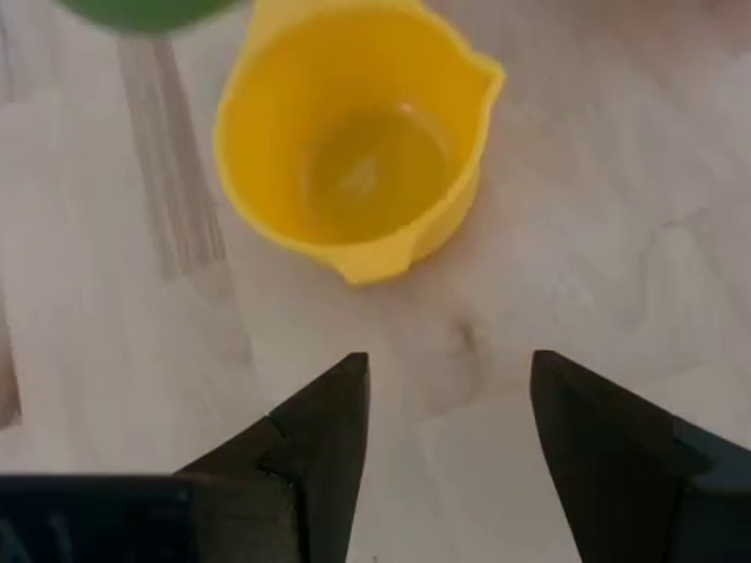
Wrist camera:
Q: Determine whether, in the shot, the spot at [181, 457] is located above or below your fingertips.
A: below
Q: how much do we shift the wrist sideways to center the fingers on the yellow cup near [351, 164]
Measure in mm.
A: 28 millimeters left
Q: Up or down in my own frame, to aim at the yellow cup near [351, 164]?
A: up
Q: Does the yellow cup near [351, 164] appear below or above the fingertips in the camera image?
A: above
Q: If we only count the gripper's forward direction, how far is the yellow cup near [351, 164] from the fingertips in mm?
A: approximately 85 millimeters
